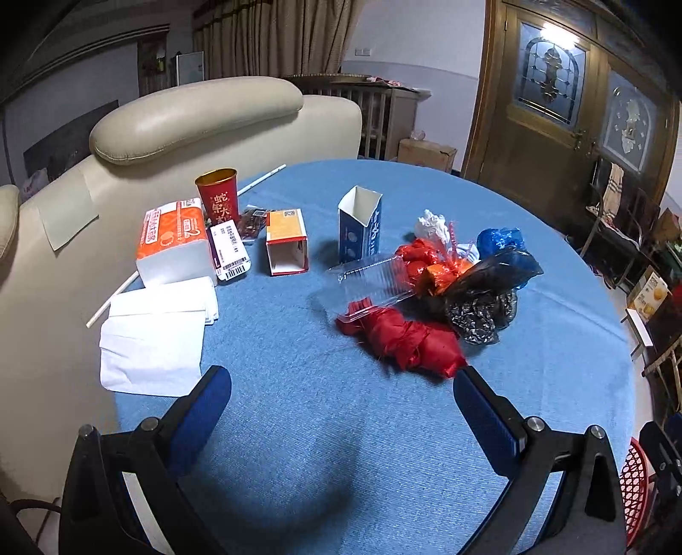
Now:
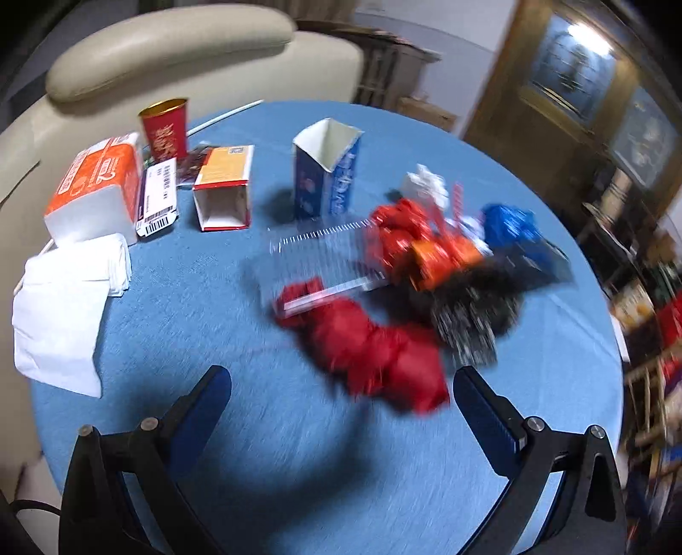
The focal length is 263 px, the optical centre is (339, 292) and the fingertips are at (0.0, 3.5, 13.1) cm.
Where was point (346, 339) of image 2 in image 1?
[392, 332]
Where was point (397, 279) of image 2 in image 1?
[419, 293]
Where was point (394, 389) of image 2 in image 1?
[428, 362]
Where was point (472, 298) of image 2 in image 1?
[472, 297]
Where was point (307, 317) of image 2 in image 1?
[365, 321]
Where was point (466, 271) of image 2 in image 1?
[464, 280]
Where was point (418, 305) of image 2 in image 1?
[437, 309]
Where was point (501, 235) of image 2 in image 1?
[493, 251]
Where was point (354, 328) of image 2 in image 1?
[396, 324]
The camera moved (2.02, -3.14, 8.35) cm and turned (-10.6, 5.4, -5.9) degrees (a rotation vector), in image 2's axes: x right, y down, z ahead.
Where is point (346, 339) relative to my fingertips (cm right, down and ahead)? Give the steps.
Same point in image 1: (392, 332)
Lens distortion: small
Corrected for the turn = (392, 332) rotated by (10.6, -5.4, 5.9) degrees = (364, 287)
Parallax in y = 287 - 339 = -52 px
Pixels from centre = 287 - 292 = -5 px
Depth = (focal length · move down - pixels from centre · move ahead) / parallax = (263 · (-3.14) - (-5) · 8.35) / (-52) = (-825.82 - (-41.75)) / (-52) = -784.07 / (-52) = 15.1 cm
Right of the camera = (x - centre x) · depth / focal length = (346 - 339) · 15.1 / 263 = 0.4 cm
Down from the camera = (y - centre y) · depth / focal length = (339 - 292) · 15.1 / 263 = 2.7 cm
From the fingertips = (right, down, depth) - fingertips = (0.4, 2.7, 15.1) - (0.0, 3.5, 13.1) = (0.4, -0.8, 2.0) cm
If I closed now, would that point be between the fingertips? no
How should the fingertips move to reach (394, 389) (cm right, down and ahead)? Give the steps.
Same point in image 1: (428, 362)
Lens distortion: small
Corrected for the turn = (428, 362) rotated by (10.6, -5.4, 5.9) degrees = (394, 318)
Parallax in y = 318 - 389 = -71 px
Pixels from centre = 318 - 292 = 26 px
Depth = (focal length · move down - pixels from centre · move ahead) / parallax = (263 · (-3.14) - 26 · 8.35) / (-71) = (-825.82 - 217.1) / (-71) = -1042.92 / (-71) = 14.7 cm
Right of the camera ≈ 3.3 cm
Down from the camera ≈ 5.8 cm
From the fingertips = (right, down, depth) - fingertips = (3.3, 5.8, 14.7) - (0.0, 3.5, 13.1) = (3.3, 2.3, 1.6) cm
If I closed now, would that point be between the fingertips? no
